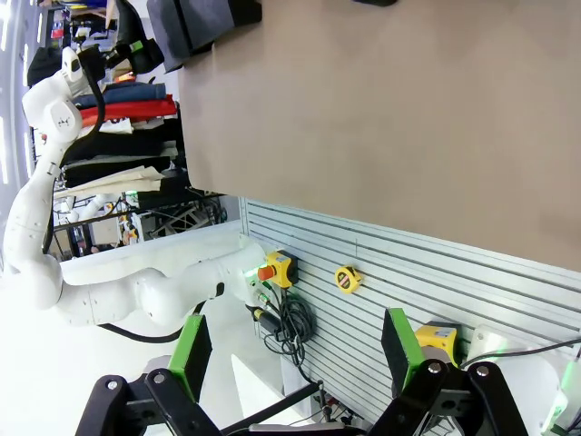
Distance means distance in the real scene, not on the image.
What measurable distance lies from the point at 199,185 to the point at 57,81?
1.715 ft

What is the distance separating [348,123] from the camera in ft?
1.502

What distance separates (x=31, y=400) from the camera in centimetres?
112.7

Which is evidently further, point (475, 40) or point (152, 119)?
point (152, 119)

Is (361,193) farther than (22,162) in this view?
No

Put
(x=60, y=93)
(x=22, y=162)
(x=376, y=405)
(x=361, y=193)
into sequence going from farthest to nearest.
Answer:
(x=22, y=162) → (x=376, y=405) → (x=60, y=93) → (x=361, y=193)

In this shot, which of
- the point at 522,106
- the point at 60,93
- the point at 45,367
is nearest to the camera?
the point at 522,106

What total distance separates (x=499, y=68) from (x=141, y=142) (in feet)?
5.739

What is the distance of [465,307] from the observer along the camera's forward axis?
50.6cm

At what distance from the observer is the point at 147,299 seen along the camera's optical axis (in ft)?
2.617

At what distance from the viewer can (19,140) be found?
3.410 metres

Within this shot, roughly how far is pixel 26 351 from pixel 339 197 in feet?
5.529

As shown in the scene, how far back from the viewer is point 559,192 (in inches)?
9.71

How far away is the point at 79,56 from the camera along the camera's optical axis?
59.6cm

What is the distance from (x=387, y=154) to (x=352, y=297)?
41.9cm

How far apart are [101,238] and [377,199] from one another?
372.9cm

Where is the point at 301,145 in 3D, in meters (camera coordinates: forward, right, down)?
(0.554, 0.018, -0.134)

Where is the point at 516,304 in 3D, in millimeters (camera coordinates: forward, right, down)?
(422, 355, 127)

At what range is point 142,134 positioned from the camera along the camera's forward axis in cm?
165.2

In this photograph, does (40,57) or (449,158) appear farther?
(40,57)

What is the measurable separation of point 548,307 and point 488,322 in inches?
4.57

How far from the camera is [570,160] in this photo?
229mm

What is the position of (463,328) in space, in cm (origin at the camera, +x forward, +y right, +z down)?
(51.2, 30.7, 18.6)
